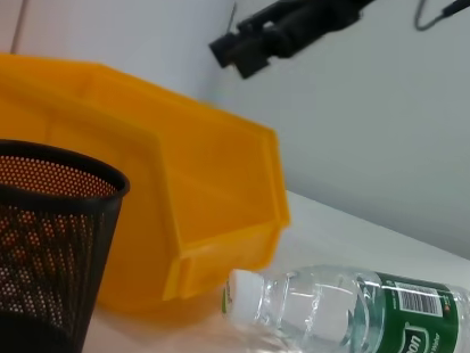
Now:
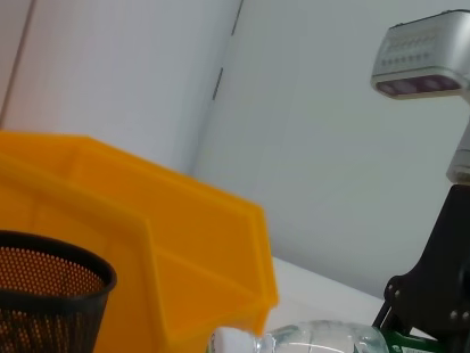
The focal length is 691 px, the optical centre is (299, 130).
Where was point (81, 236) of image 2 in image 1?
[95, 151]
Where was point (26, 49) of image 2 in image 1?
out of view
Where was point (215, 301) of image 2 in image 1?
[228, 221]
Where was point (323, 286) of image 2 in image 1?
[336, 217]
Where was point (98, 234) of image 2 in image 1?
[111, 149]
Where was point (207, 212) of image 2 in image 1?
[220, 136]
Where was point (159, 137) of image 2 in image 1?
[173, 69]
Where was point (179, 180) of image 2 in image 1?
[191, 105]
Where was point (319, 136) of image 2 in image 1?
[332, 70]
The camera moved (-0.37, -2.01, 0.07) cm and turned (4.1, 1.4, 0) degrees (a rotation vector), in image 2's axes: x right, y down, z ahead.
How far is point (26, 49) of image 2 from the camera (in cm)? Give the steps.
Match in image 1: out of view, so can't triangulate
Estimated depth ≈ 52.7 cm
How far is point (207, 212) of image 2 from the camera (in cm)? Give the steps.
Match in image 1: (220, 136)
Lens distortion: small
With the camera's turn undone = (220, 136) rotated by (-4.1, -1.4, 0) degrees = (203, 186)
Disparity in y = 186 − 212 = -26 px
Pixels from centre = 186 − 130 = 56 px
Depth = (focal length × move down − pixels from centre × move ahead) ÷ disparity = (691 × (-2.01) − 56 × 0.07) ÷ (-26) = (-1388.91 − 3.92) ÷ (-26) = -1392.83 ÷ (-26) = 53.6 cm
